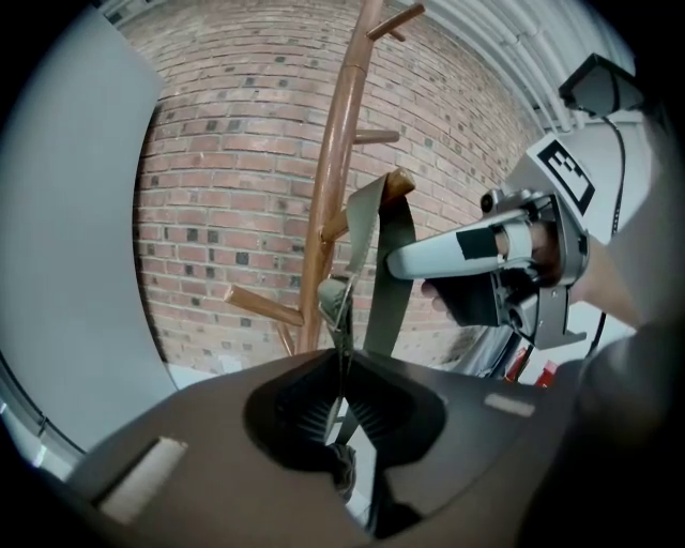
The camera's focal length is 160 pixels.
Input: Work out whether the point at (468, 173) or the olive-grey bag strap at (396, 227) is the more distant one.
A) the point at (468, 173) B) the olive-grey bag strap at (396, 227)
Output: A)
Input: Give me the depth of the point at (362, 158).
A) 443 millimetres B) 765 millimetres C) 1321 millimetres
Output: A)
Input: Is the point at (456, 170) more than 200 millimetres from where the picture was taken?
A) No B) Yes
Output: B)
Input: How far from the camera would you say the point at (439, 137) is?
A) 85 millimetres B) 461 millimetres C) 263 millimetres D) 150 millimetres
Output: B)
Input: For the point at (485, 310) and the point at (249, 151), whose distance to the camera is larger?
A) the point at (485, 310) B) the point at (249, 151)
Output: B)
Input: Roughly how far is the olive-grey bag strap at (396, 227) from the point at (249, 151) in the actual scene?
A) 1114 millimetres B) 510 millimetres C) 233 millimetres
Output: B)
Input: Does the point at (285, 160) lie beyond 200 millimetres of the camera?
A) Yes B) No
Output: A)
